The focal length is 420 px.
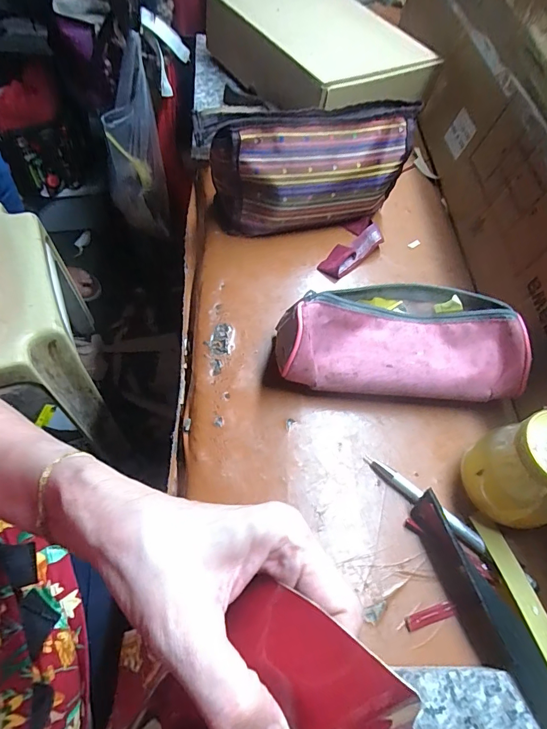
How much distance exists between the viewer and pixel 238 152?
39.6cm

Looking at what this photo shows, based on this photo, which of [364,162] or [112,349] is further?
[112,349]

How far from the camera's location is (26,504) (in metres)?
0.219

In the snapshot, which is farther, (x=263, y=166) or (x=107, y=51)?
(x=107, y=51)

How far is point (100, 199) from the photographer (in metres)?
1.198

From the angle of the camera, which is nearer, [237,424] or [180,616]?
[180,616]

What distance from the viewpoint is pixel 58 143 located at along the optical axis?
104.4 cm

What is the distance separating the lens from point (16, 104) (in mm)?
1009

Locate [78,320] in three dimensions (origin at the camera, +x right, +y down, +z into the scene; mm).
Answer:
(-501, -113, 1068)

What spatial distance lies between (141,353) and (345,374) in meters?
0.846

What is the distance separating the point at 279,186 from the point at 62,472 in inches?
13.32

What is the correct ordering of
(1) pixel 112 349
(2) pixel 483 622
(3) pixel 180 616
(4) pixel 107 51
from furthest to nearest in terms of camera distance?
(1) pixel 112 349 > (4) pixel 107 51 > (2) pixel 483 622 > (3) pixel 180 616

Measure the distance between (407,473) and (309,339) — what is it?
138 millimetres

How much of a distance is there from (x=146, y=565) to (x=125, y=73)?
949 mm

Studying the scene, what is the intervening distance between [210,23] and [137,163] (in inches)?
15.19

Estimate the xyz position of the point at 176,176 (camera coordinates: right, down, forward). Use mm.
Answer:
(-216, -419, 930)

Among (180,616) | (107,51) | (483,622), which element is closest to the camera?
(180,616)

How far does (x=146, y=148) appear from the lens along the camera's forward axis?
878mm

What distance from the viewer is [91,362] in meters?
1.044

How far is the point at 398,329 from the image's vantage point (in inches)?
14.40

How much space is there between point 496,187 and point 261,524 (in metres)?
0.453

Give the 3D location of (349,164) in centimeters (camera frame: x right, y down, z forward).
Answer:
(8.0, -20.9, 43.5)

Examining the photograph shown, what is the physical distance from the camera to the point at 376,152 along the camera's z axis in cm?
44.1
